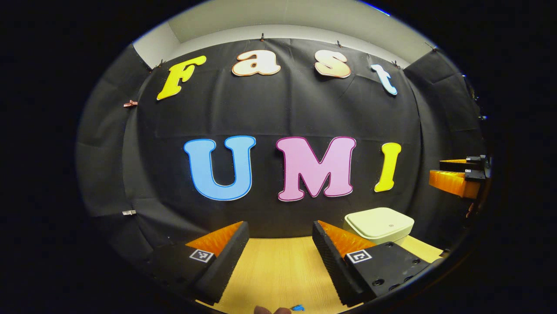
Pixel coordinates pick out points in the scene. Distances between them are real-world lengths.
pixel (202, 207) / pixel (194, 185) distance:
13.1 cm
pixel (202, 207) depth (from camera):
54.9 cm
3D dist pixel (197, 185) to pixel (294, 147):
44.8 cm
depth at pixel (194, 185):
51.9 cm
direct distance pixel (282, 207)–pixel (379, 189):
49.4 cm
pixel (219, 173) z-depth:
51.8 cm
